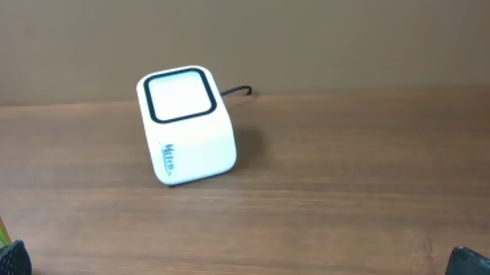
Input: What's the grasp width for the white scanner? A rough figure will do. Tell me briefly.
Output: 0.09 m wide.
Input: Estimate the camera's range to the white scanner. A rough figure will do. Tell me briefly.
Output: Maybe 0.46 m.
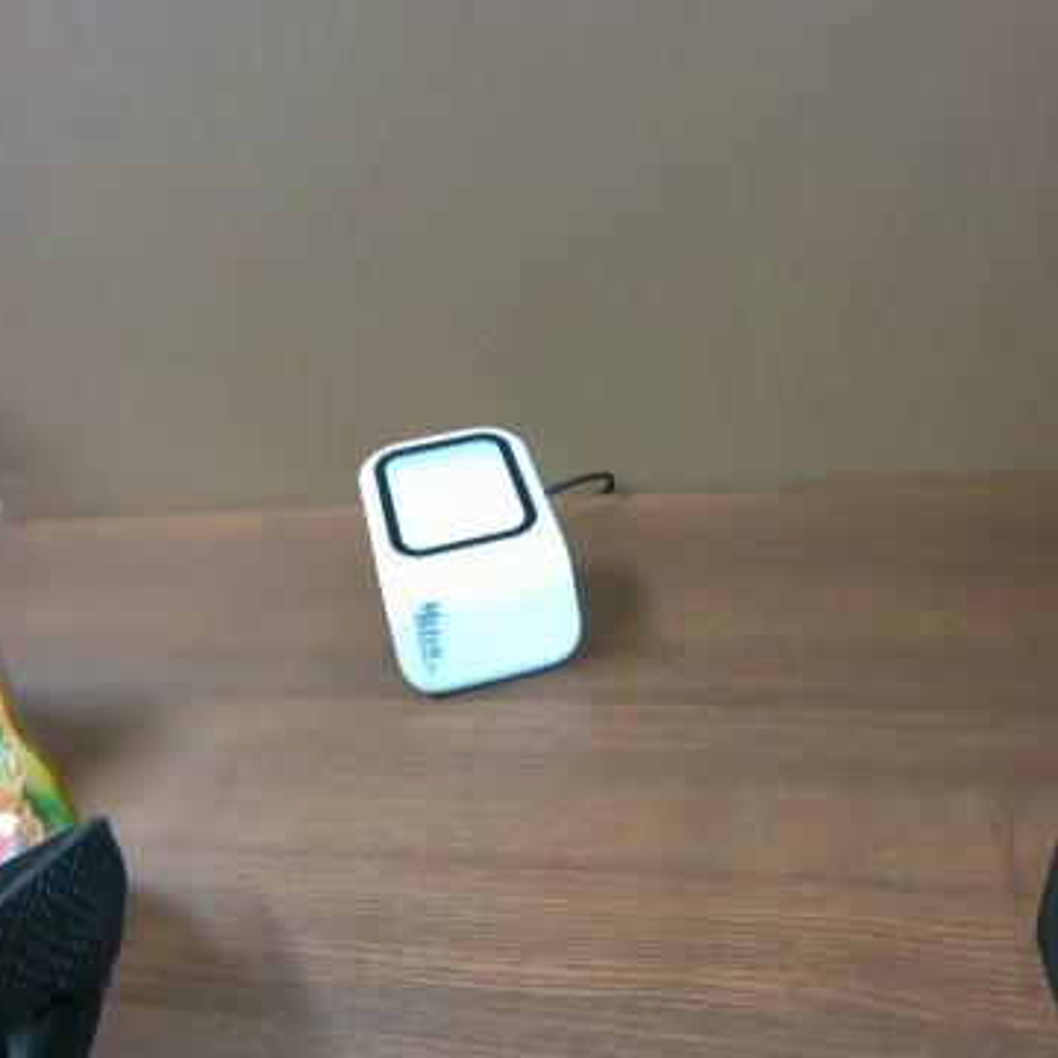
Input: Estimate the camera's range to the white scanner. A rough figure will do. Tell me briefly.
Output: Maybe 0.46 m.
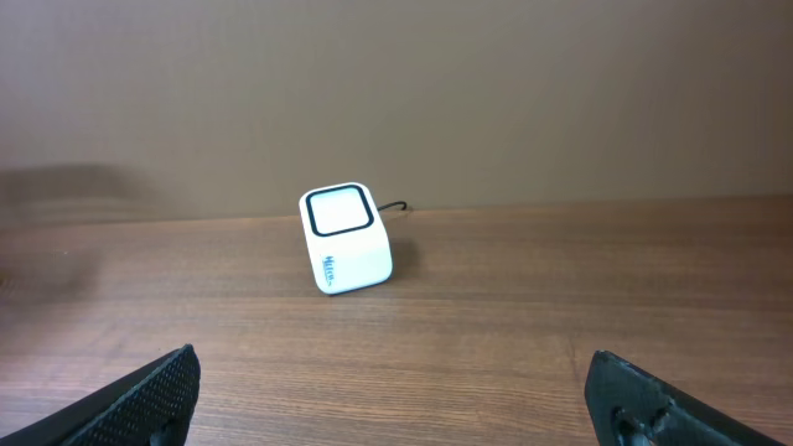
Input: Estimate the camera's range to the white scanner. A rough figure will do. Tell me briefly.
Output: Maybe 0.46 m.
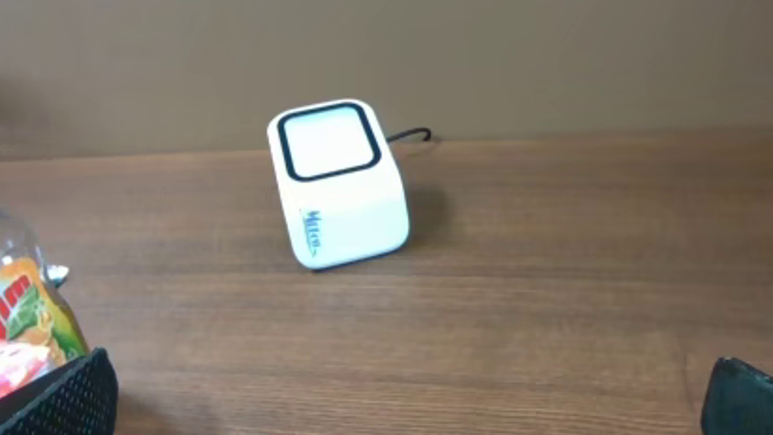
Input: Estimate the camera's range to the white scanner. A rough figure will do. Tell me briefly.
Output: Maybe 0.46 m.
